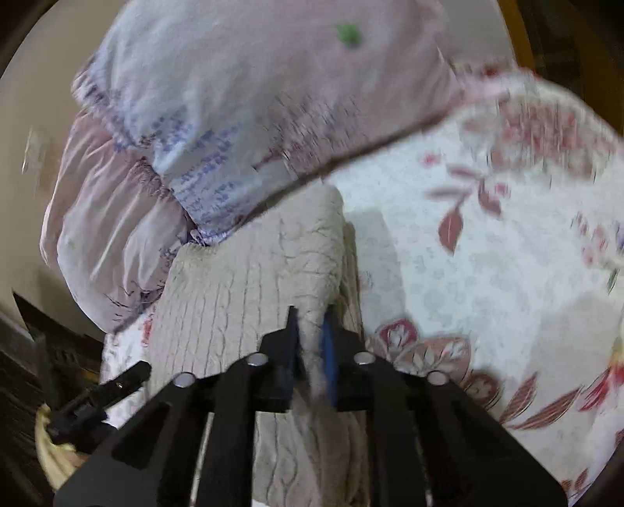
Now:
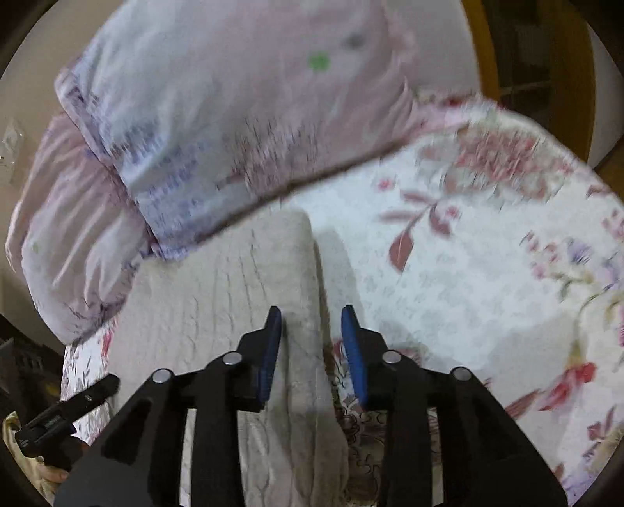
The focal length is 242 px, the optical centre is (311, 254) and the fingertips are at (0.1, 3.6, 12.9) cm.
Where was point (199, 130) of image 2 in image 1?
[229, 113]
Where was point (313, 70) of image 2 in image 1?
[343, 42]
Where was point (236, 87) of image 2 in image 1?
[264, 66]
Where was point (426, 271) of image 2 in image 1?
[477, 253]
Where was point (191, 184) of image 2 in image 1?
[227, 167]
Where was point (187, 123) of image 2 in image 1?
[217, 107]
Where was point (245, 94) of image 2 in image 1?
[274, 72]
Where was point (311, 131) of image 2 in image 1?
[348, 105]
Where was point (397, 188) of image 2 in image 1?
[444, 162]
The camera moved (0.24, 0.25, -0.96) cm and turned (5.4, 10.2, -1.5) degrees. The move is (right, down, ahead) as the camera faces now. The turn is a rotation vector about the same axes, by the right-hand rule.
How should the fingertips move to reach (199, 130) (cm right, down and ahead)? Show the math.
Same point in image 1: (229, 113)
Lens distortion: too large to triangulate
Depth by eye ≈ 20.9 cm
Right of the camera ≈ -11.8 cm
Down from the camera ≈ -12.9 cm
Offset = (right, down, depth) - fingertips = (-11.8, -12.9, 20.9) - (0.1, 3.6, 12.9) = (-11.9, -16.5, 8.0) cm
Between the fingers? no
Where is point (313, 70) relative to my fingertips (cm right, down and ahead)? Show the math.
Same point in image 1: (343, 42)
Lens distortion: too large to triangulate
Depth by eye ≈ 18.1 cm
Right of the camera ≈ 0.2 cm
Down from the camera ≈ -17.6 cm
Offset = (right, down, depth) - fingertips = (0.2, -17.6, 18.1) - (0.1, 3.6, 12.9) = (0.1, -21.2, 5.2) cm
Between the fingers? no
